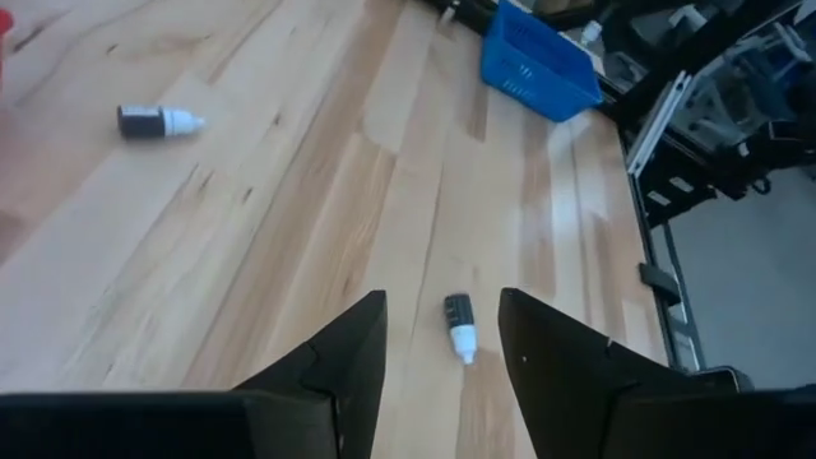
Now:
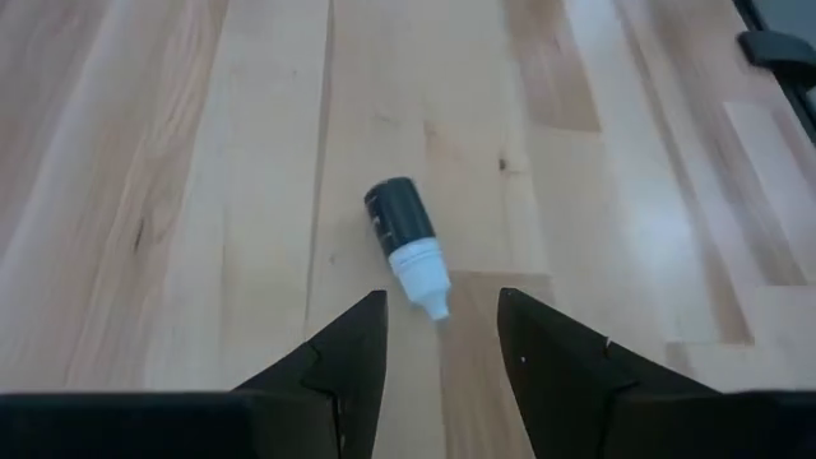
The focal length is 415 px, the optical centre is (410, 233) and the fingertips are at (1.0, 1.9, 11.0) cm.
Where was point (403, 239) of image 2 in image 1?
[460, 322]
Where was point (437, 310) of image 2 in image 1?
[467, 359]
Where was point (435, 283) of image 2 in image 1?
[469, 346]
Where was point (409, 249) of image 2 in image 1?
[461, 328]
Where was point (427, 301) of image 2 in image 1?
[464, 354]
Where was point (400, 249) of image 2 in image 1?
[457, 327]
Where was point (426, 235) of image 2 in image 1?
[470, 323]
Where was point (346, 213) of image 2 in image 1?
[432, 303]
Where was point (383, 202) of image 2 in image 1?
[454, 303]
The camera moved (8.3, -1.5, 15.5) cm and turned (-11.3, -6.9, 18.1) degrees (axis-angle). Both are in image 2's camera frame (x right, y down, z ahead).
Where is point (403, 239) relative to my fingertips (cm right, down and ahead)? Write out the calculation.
In image 1: (460, 322)
Lens distortion: small
Corrected for the turn = (460, 322) rotated by (11.3, 6.9, -18.1) degrees = (522, 213)
Parallax in x = 522 - 403 = 119 px
Pixels from centre = 522 - 410 = 112 px
Depth = (focal length * move right - pixels from centre * move ahead) / parallax = (415 * 8.3 - 112 * 15.5) / 119 = (3444.5 - 1736) / 119 = 1708.5 / 119 = 14.4 cm
Right of the camera = (x - centre x) * depth / focal length = (403 - 410) * 14.4 / 415 = -0.2 cm
Down from the camera = (y - centre y) * depth / focal length = (239 - 233) * 14.4 / 415 = 0.2 cm
Offset = (right, down, depth) - fingertips = (-0.2, 0.2, 14.4) - (1.0, 1.9, 11.0) = (-1.2, -1.7, 3.4) cm
Between the fingers? no
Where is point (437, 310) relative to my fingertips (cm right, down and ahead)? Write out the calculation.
In image 1: (467, 359)
Lens distortion: small
Corrected for the turn = (467, 359) rotated by (11.3, 6.9, -18.1) degrees = (539, 246)
Parallax in x = 539 - 437 = 102 px
Pixels from centre = 539 - 410 = 129 px
Depth = (focal length * move right - pixels from centre * move ahead) / parallax = (415 * 8.3 - 129 * 15.5) / 102 = (3444.5 - 1999.5) / 102 = 1445 / 102 = 14.2 cm
Right of the camera = (x - centre x) * depth / focal length = (437 - 410) * 14.2 / 415 = 0.9 cm
Down from the camera = (y - centre y) * depth / focal length = (310 - 233) * 14.2 / 415 = 2.6 cm
Offset = (right, down, depth) - fingertips = (0.9, 2.6, 14.2) - (1.0, 1.9, 11.0) = (-0.1, 0.7, 3.2) cm
Between the fingers? no
